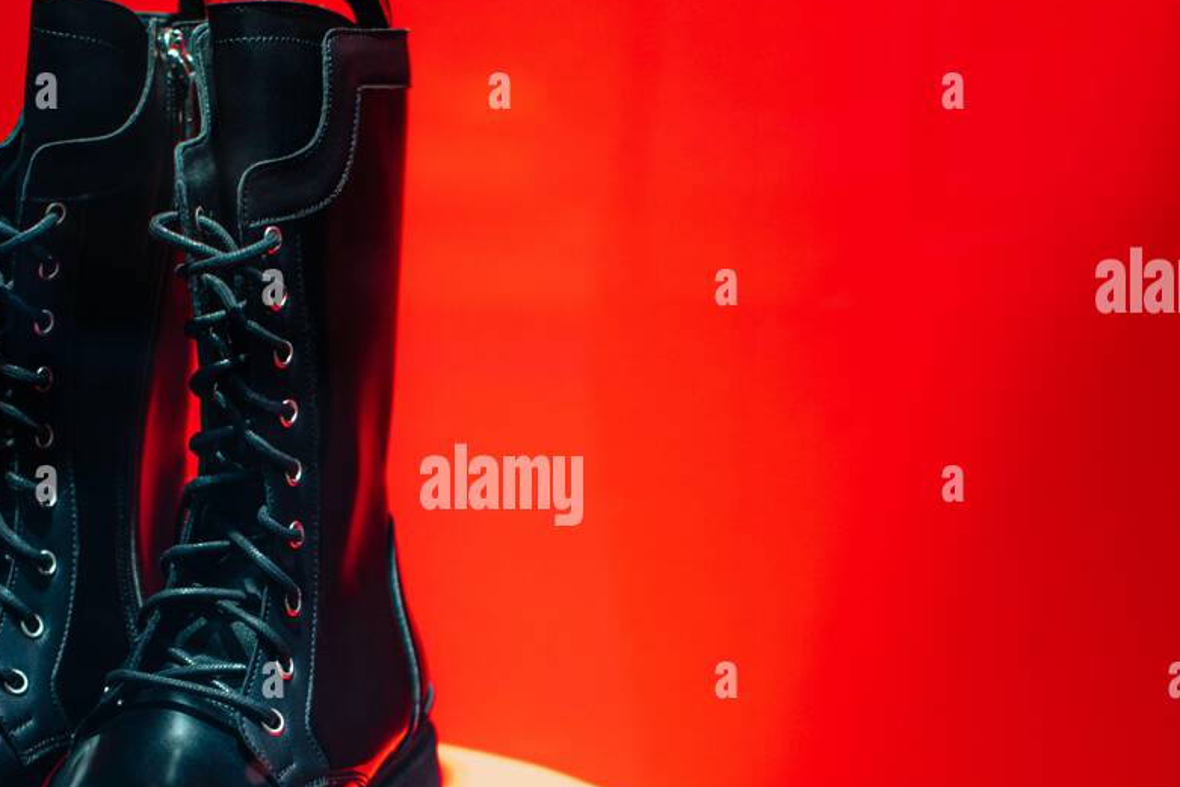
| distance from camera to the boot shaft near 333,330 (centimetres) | 67 |
